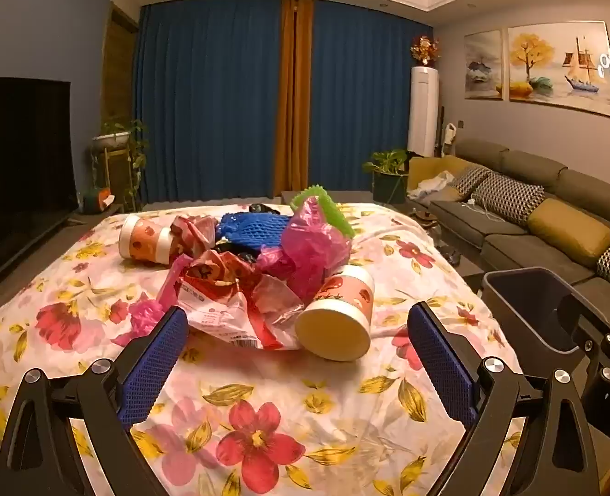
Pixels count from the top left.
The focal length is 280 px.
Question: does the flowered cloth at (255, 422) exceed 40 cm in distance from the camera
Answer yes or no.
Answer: No

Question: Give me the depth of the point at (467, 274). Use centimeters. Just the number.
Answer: 100.5

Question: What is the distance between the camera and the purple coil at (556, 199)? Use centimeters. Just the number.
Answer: Not found

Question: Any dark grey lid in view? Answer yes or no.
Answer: No

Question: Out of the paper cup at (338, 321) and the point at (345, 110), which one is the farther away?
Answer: point at (345, 110)

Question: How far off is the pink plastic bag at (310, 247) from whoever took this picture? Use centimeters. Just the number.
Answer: 31.6

